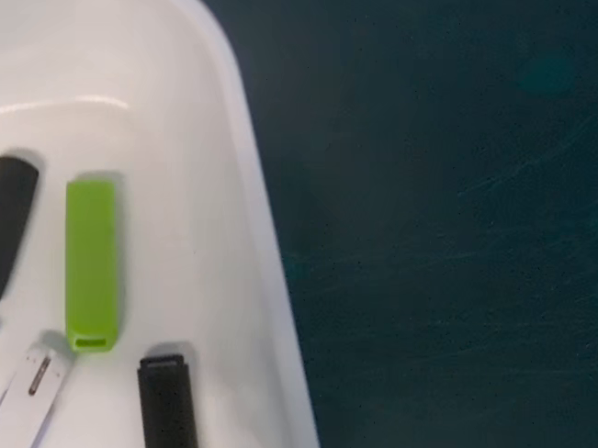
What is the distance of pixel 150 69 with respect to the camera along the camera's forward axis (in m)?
0.218

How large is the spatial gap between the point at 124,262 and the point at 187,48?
7.6 centimetres

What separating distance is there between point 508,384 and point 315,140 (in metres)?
0.105

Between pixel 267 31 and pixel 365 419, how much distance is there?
14.4 cm

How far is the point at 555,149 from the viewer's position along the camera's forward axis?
280mm

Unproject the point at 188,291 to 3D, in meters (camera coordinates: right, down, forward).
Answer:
(-0.040, 0.023, 0.228)

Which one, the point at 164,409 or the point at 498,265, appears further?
the point at 498,265

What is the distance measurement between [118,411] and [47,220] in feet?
0.238

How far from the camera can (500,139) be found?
27.6 cm

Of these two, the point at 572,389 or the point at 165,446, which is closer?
the point at 165,446

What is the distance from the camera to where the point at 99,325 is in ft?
0.683

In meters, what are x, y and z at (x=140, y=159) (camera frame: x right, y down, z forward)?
(-0.060, -0.024, 0.237)

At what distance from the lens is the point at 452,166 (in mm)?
269

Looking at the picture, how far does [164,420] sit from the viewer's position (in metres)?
0.207

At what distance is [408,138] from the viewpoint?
268mm

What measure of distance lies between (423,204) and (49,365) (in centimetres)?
15.0

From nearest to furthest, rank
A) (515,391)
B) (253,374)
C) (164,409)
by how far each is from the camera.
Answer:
(253,374)
(164,409)
(515,391)

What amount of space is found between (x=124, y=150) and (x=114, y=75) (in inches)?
1.03

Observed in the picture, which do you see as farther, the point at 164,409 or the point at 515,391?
the point at 515,391

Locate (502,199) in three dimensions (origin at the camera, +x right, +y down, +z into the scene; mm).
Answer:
(68, -7, 269)

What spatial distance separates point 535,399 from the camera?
0.251 meters

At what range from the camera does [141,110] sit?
0.236m

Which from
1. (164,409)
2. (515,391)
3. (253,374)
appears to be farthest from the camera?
(515,391)
